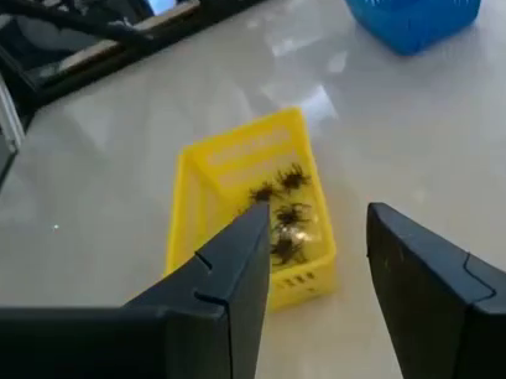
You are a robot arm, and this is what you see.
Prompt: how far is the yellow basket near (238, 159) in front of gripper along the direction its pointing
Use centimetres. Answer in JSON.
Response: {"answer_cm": 23.5}

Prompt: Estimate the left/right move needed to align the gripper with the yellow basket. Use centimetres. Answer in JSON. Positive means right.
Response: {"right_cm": -5.6}

